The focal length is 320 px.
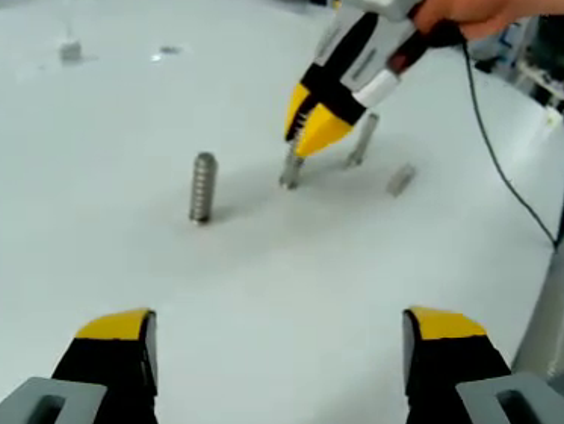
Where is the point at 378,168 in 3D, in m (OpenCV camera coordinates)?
(0.107, -0.046, 0.342)

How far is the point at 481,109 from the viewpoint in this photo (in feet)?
2.165

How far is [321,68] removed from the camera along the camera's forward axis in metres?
0.230

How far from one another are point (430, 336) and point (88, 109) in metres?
0.360

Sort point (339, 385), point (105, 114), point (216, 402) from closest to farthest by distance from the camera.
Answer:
point (216, 402)
point (339, 385)
point (105, 114)

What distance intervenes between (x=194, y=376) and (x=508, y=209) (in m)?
0.410

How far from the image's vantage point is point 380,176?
33.4 centimetres

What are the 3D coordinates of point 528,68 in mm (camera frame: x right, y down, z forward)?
(4000, -2082, 3636)

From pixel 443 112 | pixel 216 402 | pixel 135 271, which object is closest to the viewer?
pixel 216 402

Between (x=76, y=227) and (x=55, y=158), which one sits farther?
(x=55, y=158)

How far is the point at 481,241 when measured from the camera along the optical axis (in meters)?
0.295

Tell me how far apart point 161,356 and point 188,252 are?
77 millimetres

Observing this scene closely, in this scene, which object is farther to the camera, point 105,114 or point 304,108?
point 105,114

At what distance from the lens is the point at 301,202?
10.86 inches

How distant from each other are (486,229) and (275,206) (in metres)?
0.241

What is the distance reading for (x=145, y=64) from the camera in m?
0.398

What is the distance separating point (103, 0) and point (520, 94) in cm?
171.3

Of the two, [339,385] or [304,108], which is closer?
[339,385]

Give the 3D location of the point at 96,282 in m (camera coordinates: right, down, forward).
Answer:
(-0.116, 0.049, 0.176)

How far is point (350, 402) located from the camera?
164 mm

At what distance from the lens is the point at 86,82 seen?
0.329 meters

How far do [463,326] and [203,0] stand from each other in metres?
1.021

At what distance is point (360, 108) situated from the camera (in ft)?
0.702
